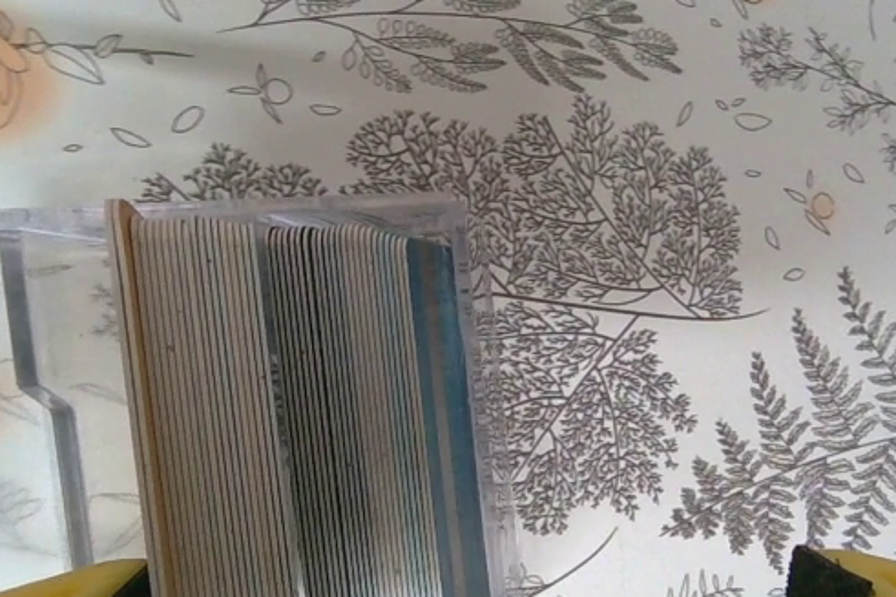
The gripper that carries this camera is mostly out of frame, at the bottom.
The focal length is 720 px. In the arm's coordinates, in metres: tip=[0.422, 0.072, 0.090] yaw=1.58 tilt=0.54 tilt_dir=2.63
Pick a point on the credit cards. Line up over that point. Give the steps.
Credit cards: pixel (305, 482)
Spot straight below the gripper: (475, 582)
Gap right in the image ≈ -0.023 m
Gap up in the image ≈ 0.015 m
Image right, in the arm's axes = (cos(yaw), sin(yaw)) = (cos(1.58), sin(1.58)) = (-0.009, 1.000)
Image up, in the arm's axes = (-sin(yaw), cos(yaw)) = (-1.000, -0.009)
Move = gap right × image right + gap up × image up = -0.023 × (-0.009, 1.000) + 0.015 × (-1.000, -0.009) = (-0.015, -0.023) m
Goal = tip + move = (0.422, 0.072) + (-0.015, -0.023) = (0.407, 0.049) m
Length of the move = √((-0.015)² + (-0.023)²) = 0.027 m
Lined up to begin with (within 0.02 m)? 0.027 ≥ 0.02, so no
